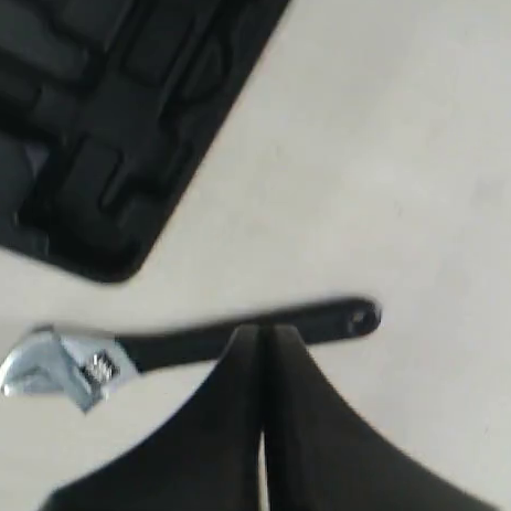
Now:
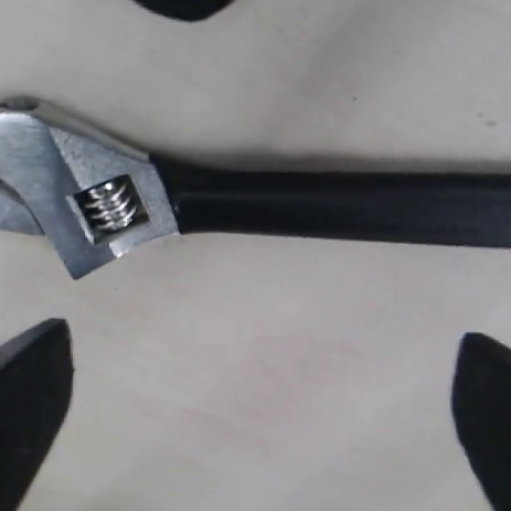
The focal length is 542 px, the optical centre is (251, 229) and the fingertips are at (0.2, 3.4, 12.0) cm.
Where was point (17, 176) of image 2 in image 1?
[46, 363]
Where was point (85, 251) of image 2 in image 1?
[87, 397]
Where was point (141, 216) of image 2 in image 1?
[115, 371]
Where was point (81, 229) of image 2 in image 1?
[83, 386]
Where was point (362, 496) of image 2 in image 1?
out of view
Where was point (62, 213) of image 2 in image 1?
[72, 379]
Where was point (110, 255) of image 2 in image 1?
[102, 396]
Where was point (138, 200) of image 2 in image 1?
[112, 363]
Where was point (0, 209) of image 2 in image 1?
[39, 383]
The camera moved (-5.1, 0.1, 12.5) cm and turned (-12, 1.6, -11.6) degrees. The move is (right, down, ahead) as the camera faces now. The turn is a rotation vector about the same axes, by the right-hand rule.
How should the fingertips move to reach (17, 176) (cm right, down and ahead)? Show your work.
In image 1: (46, 363)
Lens distortion: small, but the shift is too small to rely on once the turn is undone
Depth ≈ 13.7 cm
Right of the camera = (x - centre x) * depth / focal length = (17 - 251) * 13.7 / 542 = -5.9 cm
Down from the camera = (y - centre y) * depth / focal length = (176 - 229) * 13.7 / 542 = -1.3 cm
Offset = (right, down, depth) - fingertips = (-5.9, -1.3, 13.7) - (0.2, 3.4, 12.0) = (-6.1, -4.7, 1.7) cm
Between the fingers? no
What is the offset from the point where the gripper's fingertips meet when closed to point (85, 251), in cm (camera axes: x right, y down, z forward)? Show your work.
In image 1: (87, 397)
Lens distortion: small, but the shift is too small to rely on once the turn is undone
Depth ≈ 14.8 cm
Right of the camera = (x - centre x) * depth / focal length = (85 - 251) * 14.8 / 542 = -4.5 cm
Down from the camera = (y - centre y) * depth / focal length = (251 - 229) * 14.8 / 542 = 0.6 cm
Offset = (right, down, depth) - fingertips = (-4.5, 0.6, 14.8) - (0.2, 3.4, 12.0) = (-4.7, -2.8, 2.8) cm
Between the fingers? no
